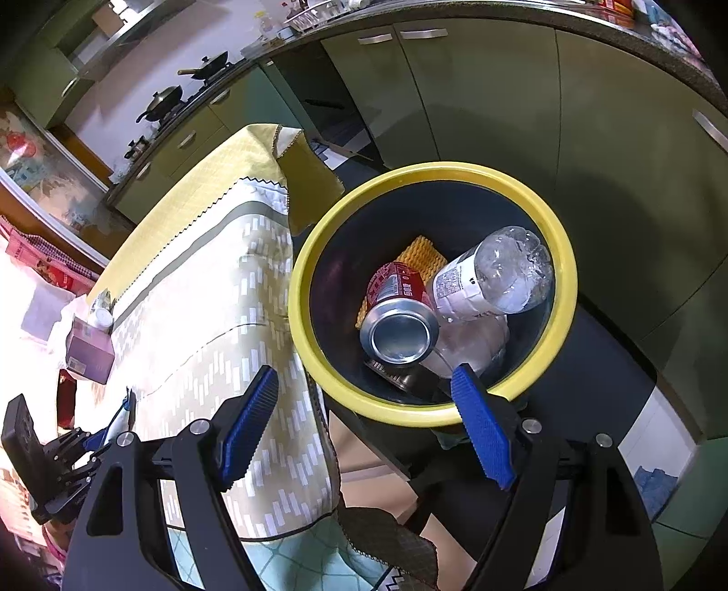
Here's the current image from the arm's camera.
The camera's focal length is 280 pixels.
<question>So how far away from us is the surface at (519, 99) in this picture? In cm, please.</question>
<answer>37.8</answer>
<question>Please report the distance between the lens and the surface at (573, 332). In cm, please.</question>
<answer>67.5</answer>
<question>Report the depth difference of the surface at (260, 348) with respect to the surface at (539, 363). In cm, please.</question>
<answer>4.7</answer>
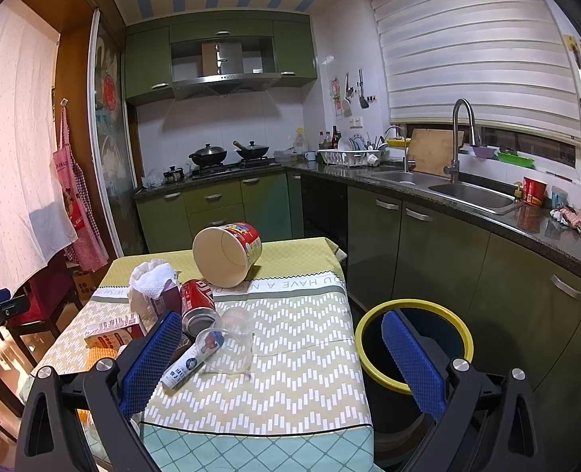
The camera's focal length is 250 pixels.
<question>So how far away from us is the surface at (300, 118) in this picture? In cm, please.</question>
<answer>247.0</answer>
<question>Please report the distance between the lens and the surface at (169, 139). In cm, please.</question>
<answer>204.4</answer>
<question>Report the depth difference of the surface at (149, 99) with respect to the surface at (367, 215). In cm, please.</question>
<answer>57.5</answer>
